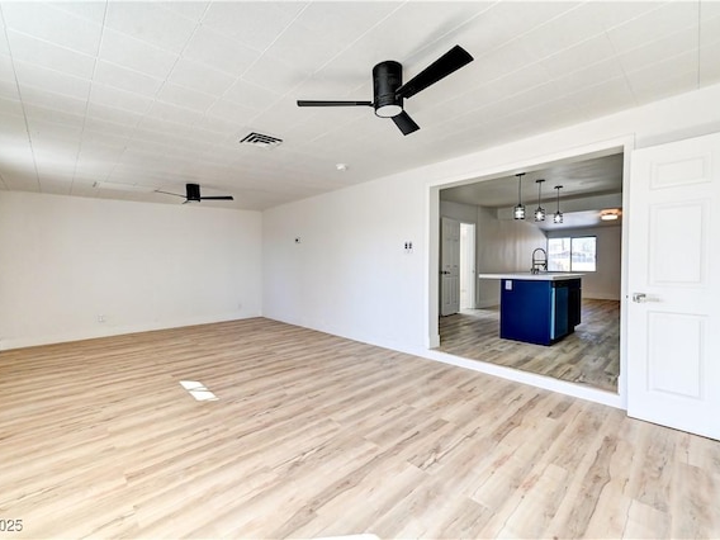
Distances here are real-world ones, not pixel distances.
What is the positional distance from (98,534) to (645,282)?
3919 mm

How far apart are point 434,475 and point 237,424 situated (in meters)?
1.59

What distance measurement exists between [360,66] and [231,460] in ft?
8.91

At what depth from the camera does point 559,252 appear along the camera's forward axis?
12.4m

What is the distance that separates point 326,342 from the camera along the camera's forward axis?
550 centimetres

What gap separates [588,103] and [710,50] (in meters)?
0.74

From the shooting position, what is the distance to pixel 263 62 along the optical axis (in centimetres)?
216

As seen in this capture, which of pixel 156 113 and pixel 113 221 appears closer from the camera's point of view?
pixel 156 113

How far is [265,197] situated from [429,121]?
418 centimetres

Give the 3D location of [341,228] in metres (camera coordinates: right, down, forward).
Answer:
(-0.33, -0.72, 5.93)

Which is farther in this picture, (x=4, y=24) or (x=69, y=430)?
(x=69, y=430)

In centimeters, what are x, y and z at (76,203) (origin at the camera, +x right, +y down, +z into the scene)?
(-504, -118, 598)

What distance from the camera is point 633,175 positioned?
2803mm

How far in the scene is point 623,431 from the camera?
261 cm

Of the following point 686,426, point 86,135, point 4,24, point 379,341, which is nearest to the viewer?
point 4,24

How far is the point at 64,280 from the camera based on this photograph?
589 cm

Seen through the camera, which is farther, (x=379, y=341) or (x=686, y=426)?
(x=379, y=341)

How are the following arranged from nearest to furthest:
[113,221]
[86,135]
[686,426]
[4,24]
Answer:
[4,24], [686,426], [86,135], [113,221]

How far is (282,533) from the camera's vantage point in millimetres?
1630

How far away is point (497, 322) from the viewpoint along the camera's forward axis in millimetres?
6885

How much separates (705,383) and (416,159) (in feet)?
11.0

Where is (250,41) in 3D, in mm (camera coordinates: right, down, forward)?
(-632, -1315, 1945)

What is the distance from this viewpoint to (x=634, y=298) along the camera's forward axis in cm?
282
